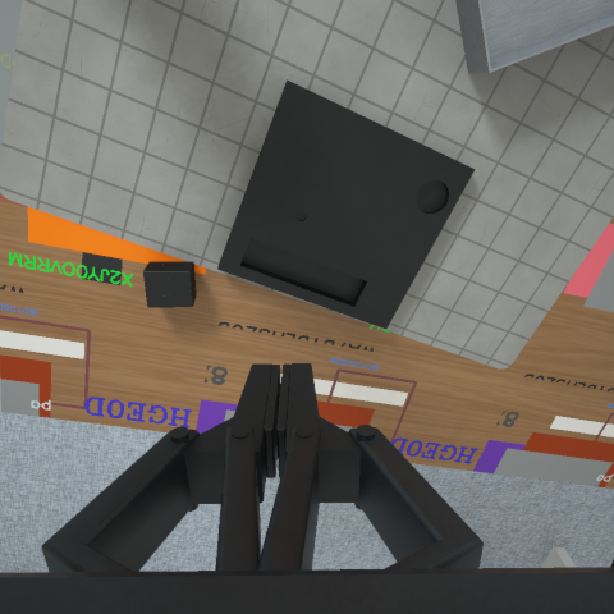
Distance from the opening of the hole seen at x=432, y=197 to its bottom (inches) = 0.3 inches
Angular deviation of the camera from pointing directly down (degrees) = 26 deg
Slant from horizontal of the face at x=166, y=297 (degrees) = 0 deg
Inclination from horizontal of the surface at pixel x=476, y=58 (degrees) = 90 deg
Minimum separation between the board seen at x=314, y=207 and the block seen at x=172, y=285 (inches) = 1.0 inches
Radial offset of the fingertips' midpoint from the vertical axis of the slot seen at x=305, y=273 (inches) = 3.9 inches
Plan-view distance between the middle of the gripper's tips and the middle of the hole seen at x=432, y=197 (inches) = 6.5 inches
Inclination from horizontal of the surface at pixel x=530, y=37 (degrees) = 1 deg
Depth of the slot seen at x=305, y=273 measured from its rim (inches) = 0.5 inches
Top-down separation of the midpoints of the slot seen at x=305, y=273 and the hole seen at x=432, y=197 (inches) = 6.0 inches
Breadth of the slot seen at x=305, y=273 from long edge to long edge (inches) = 1.3 inches
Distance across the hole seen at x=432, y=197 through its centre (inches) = 1.3 inches
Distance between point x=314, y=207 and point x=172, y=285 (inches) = 6.5 inches
